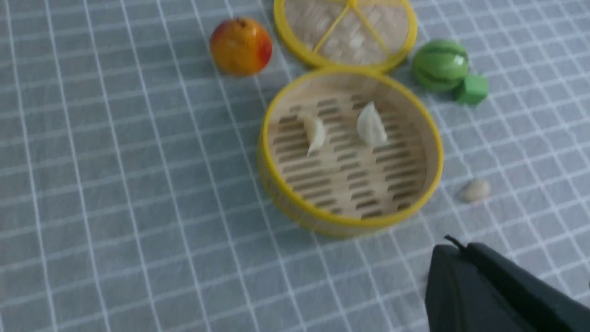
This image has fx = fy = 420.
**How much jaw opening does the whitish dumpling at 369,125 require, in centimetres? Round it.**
3 cm.

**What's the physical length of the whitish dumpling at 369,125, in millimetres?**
50 mm.

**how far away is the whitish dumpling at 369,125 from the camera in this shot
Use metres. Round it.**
0.51 m.

